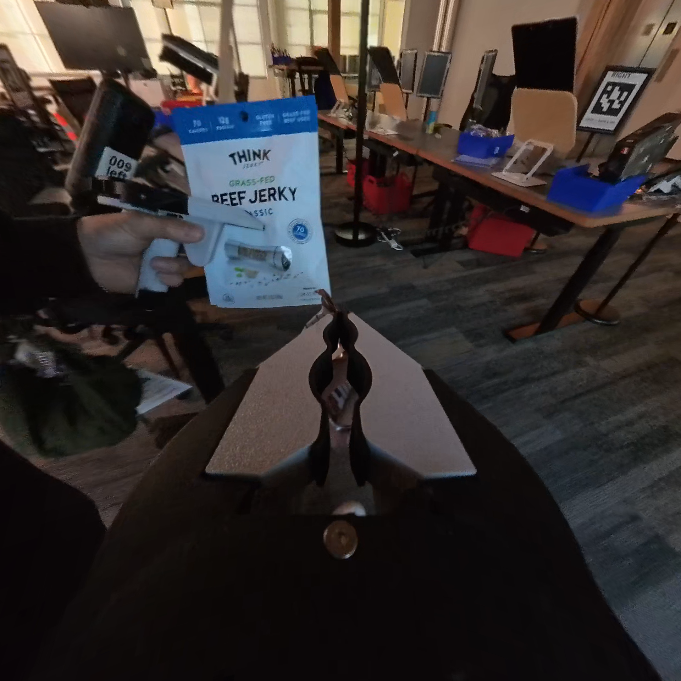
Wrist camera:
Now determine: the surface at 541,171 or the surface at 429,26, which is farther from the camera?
The surface at 429,26 is further.
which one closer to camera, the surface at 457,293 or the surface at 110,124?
That would be the surface at 110,124.
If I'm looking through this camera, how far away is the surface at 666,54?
4.03 m.
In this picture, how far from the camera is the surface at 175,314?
Somewhere near 0.81 m.
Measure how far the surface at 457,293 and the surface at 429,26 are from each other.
About 6.01 m apart.
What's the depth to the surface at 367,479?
Approximately 0.07 m.
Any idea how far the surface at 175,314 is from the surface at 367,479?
They're about 0.88 m apart.
